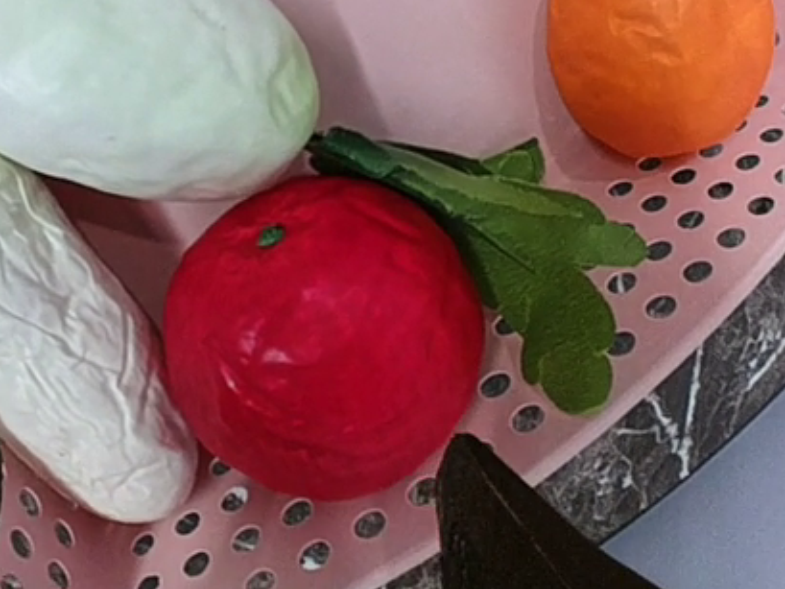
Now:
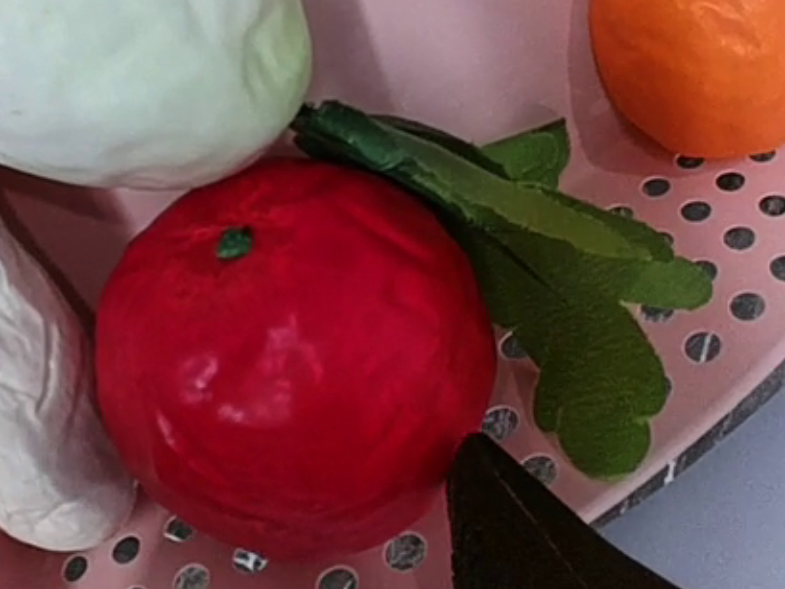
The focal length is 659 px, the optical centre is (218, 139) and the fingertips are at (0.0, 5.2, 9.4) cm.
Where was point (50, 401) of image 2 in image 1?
[129, 377]
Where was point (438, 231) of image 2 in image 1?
[428, 222]
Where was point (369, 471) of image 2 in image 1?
[386, 399]
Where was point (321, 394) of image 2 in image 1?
[345, 334]
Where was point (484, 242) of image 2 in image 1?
[466, 232]
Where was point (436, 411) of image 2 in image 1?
[433, 349]
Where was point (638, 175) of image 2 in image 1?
[605, 181]
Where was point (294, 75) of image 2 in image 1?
[306, 108]
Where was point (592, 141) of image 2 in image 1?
[566, 158]
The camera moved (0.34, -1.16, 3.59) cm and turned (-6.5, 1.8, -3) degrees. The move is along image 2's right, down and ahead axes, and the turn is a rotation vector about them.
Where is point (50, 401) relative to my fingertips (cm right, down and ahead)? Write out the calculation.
In image 1: (129, 377)
Lens distortion: large, but it mostly cancels out here
Corrected for the turn = (129, 377) rotated by (6.5, -1.8, 3) degrees = (101, 291)
Shift in y = 291 - 401 = -110 px
Pixels from centre = 291 - 139 = 152 px
Depth = (focal length * move down - pixels from centre * move ahead) / shift = (659 * (-1.16) - 152 * 3.59) / (-110) = (-764.44 - 545.68) / (-110) = -1310.12 / (-110) = 11.9 cm
Right of the camera ≈ -3.3 cm
Down from the camera ≈ 5.1 cm
Offset = (right, down, depth) - fingertips = (-3.3, 5.1, 11.9) - (0.0, 5.2, 9.4) = (-3.3, -0.1, 2.5) cm
Would closing now pinch that exact spot? no
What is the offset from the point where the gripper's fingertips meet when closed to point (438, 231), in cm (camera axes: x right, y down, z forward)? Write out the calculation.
In image 1: (428, 222)
Lens distortion: small
Corrected for the turn = (428, 222) rotated by (6.5, -1.8, 3) degrees = (401, 157)
Shift in y = 157 - 231 = -74 px
Pixels from centre = 157 - 139 = 18 px
Depth = (focal length * move down - pixels from centre * move ahead) / shift = (659 * (-1.16) - 18 * 3.59) / (-74) = (-764.44 - 64.62) / (-74) = -829.06 / (-74) = 11.2 cm
Right of the camera ≈ 3.9 cm
Down from the camera ≈ 1.6 cm
Offset = (right, down, depth) - fingertips = (3.9, 1.6, 11.2) - (0.0, 5.2, 9.4) = (3.9, -3.6, 1.8) cm
Would closing now pinch that exact spot? no
